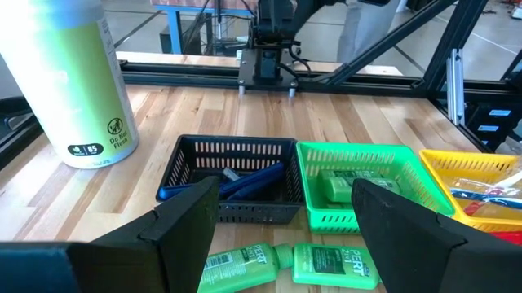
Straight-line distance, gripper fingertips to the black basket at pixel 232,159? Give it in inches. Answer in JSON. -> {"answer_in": 10}
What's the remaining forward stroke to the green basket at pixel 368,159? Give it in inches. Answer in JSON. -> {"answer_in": 9}
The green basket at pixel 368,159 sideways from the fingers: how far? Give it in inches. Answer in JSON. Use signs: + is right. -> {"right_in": 5}
